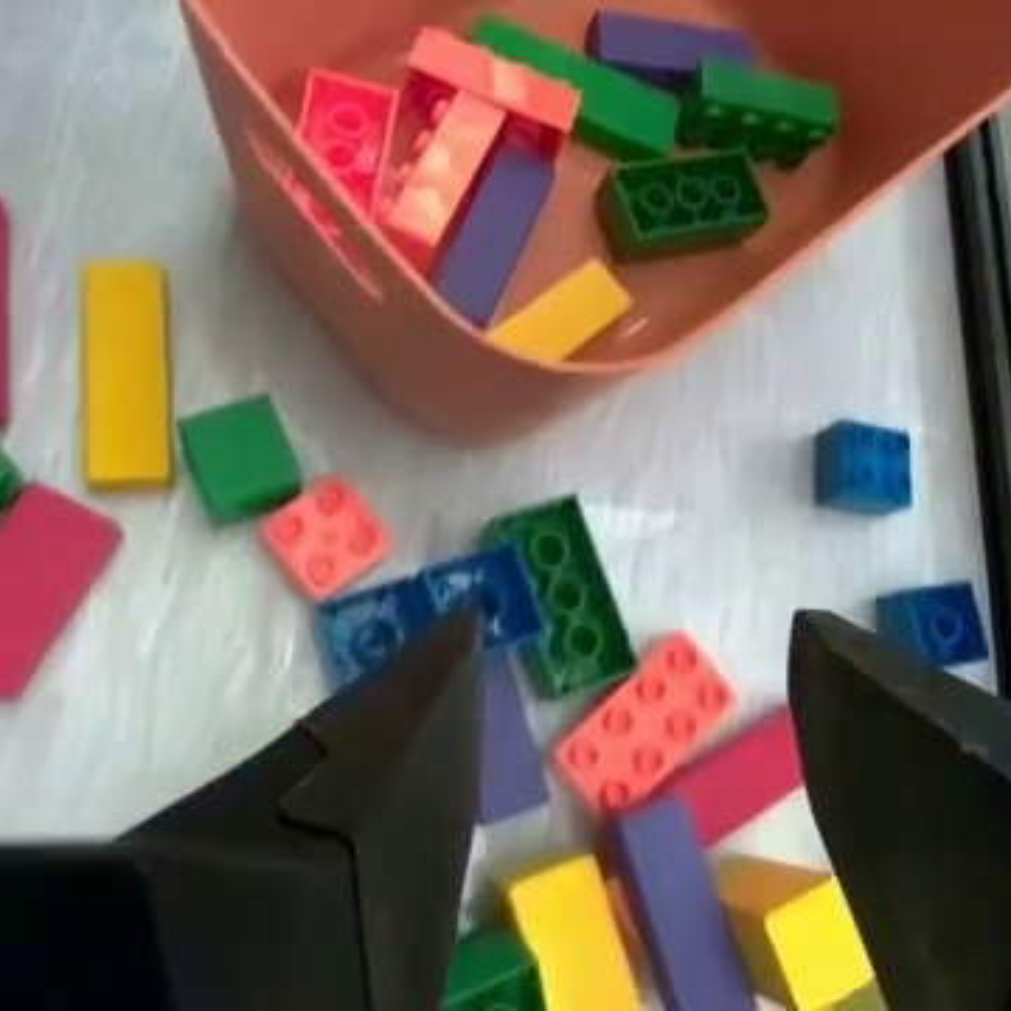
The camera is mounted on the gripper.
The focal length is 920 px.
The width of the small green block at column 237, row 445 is 3 centimeters.
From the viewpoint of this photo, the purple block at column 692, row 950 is 27 centimeters away.
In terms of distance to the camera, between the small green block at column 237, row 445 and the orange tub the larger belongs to the orange tub.
